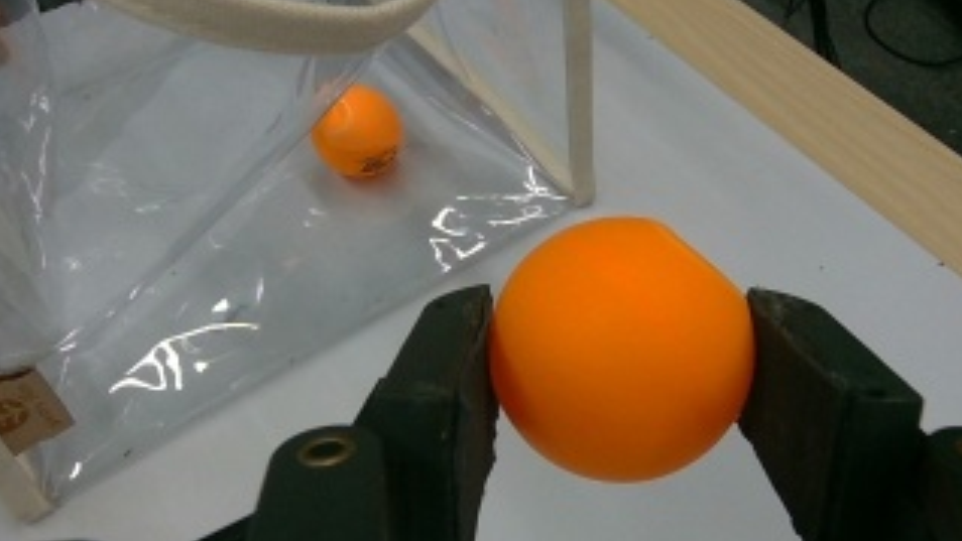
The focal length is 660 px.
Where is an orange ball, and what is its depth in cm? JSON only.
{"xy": [358, 131], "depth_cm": 28.1}
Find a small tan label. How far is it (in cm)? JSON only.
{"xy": [19, 406], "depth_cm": 20.1}
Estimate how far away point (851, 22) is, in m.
1.43
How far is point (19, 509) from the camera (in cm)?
21.6
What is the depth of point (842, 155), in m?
0.37
